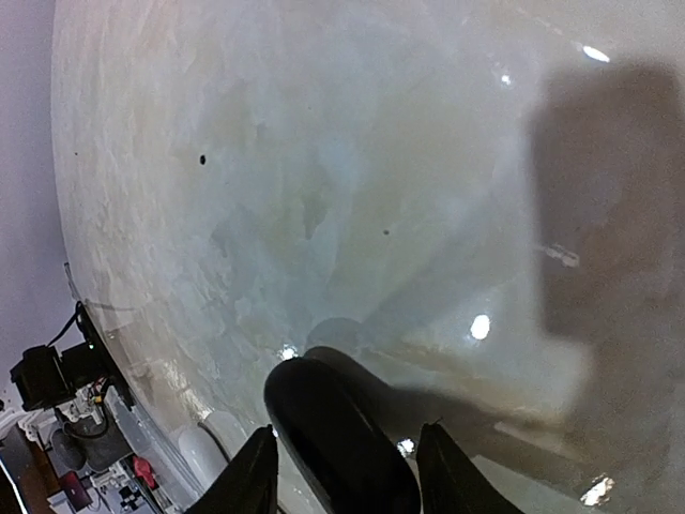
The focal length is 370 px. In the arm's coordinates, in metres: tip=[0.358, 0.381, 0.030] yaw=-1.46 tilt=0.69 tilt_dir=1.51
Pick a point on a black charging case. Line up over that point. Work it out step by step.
Black charging case: pixel (337, 439)
Spot straight below the gripper: (348, 443)
Gap right in the image ≈ -0.002 m
Gap up in the image ≈ 0.003 m
Image right, in the arm's axes = (cos(yaw), sin(yaw)) = (cos(-1.46), sin(-1.46)) = (0.111, -0.994)
Image up, in the arm's axes = (-sin(yaw), cos(yaw)) = (0.994, 0.111)
Move = gap right * image right + gap up * image up = -0.002 * (0.111, -0.994) + 0.003 * (0.994, 0.111) = (0.003, 0.002) m
Target = tip + move = (0.358, 0.381) + (0.003, 0.002) = (0.361, 0.383) m
Distance to move = sqrt(0.003^2 + 0.002^2) = 0.004 m
Lined up to begin with (within 0.02 m)? 0.004 < 0.02, so yes
